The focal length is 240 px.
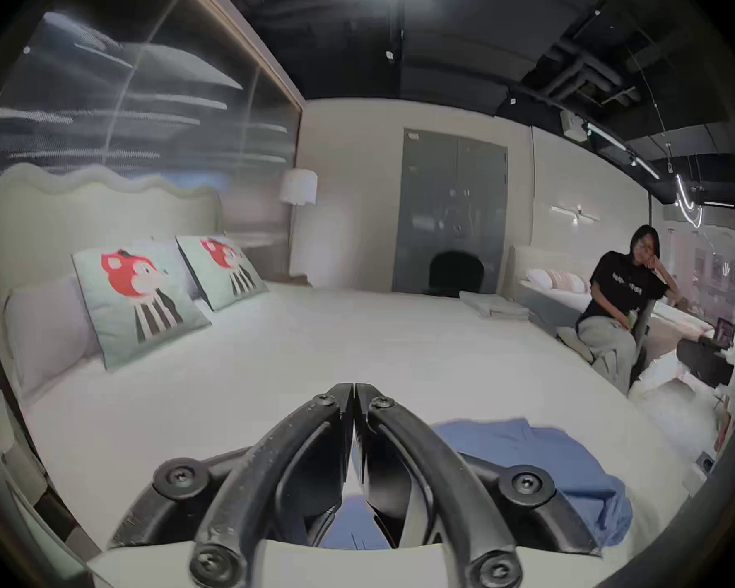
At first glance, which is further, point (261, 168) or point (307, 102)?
point (307, 102)

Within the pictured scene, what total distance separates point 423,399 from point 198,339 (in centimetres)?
68.1

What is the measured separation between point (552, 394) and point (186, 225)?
70.14 inches

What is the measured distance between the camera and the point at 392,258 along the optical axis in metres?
2.94

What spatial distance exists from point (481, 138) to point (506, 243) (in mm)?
1482

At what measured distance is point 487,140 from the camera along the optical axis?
2.46m

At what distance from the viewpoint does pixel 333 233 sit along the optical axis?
2.89 m

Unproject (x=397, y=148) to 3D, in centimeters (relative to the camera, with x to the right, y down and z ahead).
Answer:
(39.1, -183.7, 260.3)

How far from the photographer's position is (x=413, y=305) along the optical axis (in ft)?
3.91

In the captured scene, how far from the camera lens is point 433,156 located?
2.60m

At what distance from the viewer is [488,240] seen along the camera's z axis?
2805 millimetres

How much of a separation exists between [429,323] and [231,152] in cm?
189.5

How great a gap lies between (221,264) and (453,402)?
1.07 m

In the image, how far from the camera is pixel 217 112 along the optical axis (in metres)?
1.13

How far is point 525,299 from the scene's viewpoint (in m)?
2.39

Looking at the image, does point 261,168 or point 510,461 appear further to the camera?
point 261,168

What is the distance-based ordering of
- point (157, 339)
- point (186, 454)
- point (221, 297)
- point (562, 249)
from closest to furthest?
point (186, 454) → point (157, 339) → point (221, 297) → point (562, 249)

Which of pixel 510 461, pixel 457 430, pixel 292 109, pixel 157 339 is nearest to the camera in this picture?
pixel 510 461

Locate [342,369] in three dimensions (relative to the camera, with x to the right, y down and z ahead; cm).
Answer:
(-6.3, 19.5, 58.0)

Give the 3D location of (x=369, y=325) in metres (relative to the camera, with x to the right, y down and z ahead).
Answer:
(0.010, 0.120, 0.887)

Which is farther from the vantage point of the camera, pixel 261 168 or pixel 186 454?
pixel 261 168

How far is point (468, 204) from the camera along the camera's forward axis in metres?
2.71

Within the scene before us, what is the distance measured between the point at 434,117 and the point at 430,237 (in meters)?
1.66
